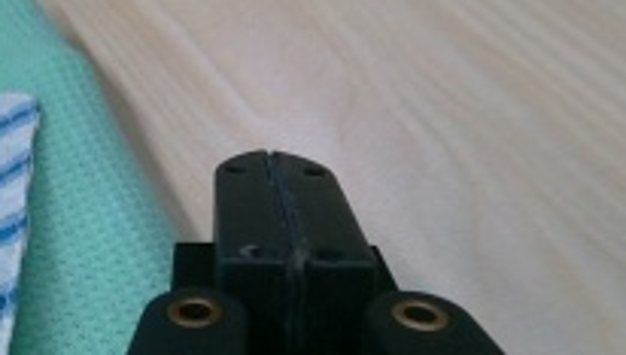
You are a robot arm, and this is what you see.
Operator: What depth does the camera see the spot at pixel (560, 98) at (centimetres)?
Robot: The camera sees the spot at pixel (560, 98) at a depth of 16.8cm.
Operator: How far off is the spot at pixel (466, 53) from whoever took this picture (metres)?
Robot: Relative to the camera, the spot at pixel (466, 53) sits at a depth of 0.175m.
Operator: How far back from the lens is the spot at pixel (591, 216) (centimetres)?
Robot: Measured from the camera, the spot at pixel (591, 216) is 15.2cm away.
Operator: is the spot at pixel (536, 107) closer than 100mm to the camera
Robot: no
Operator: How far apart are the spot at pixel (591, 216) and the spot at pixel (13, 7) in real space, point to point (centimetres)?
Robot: The 3D distance between the spot at pixel (591, 216) and the spot at pixel (13, 7) comes to 14.4cm.
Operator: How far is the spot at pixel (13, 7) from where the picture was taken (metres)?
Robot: The distance between the lens and the spot at pixel (13, 7) is 0.157m.
